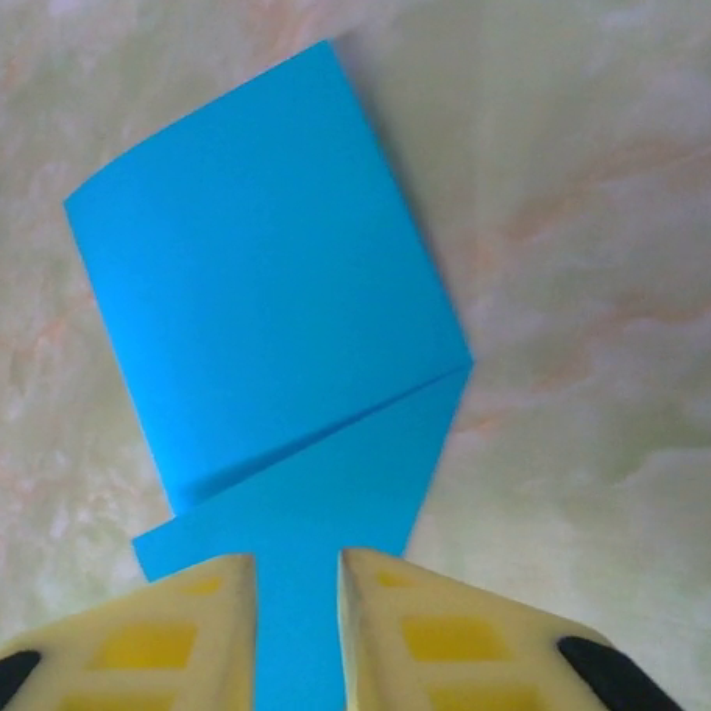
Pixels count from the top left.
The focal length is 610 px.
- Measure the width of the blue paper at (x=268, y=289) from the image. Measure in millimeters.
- ~94 mm
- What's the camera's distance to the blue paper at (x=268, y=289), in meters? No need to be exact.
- ~0.17 m
